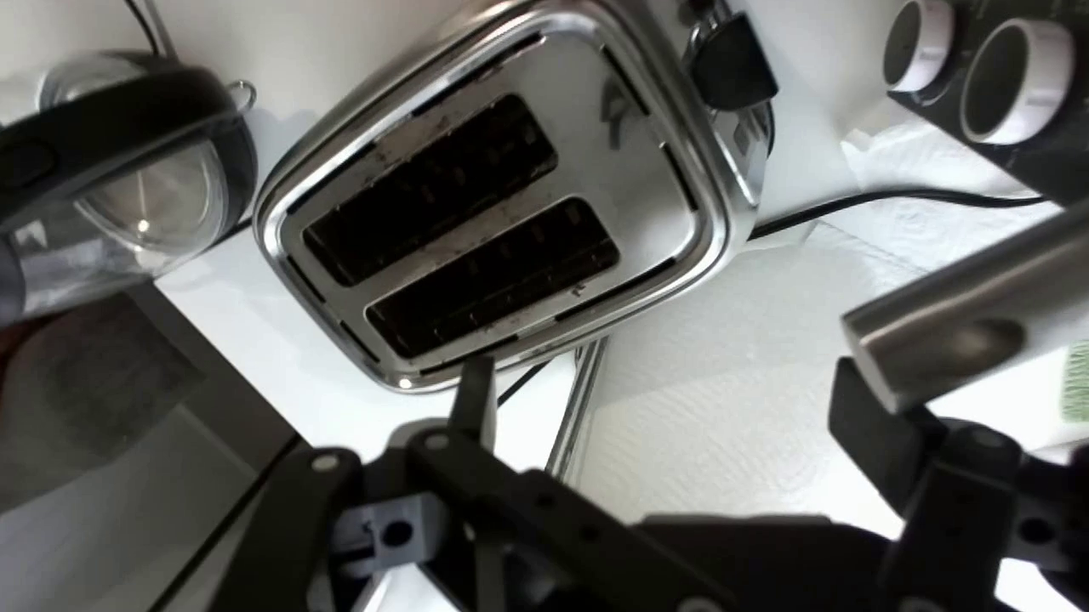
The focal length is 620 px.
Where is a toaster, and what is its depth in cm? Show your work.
Position in the image: (515, 192)
Opposite edges: (410, 49), (616, 323)
Apparent size = √((616 − 410)² + (323 − 49)²) = 343 px
Real size ≈ 14.6 cm
Depth = focal length × real size ÷ apparent size = 620 × 14.6 ÷ 343 = 26.4 cm
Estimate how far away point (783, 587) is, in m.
0.083
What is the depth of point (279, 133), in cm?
49.3
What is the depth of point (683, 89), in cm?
23.6
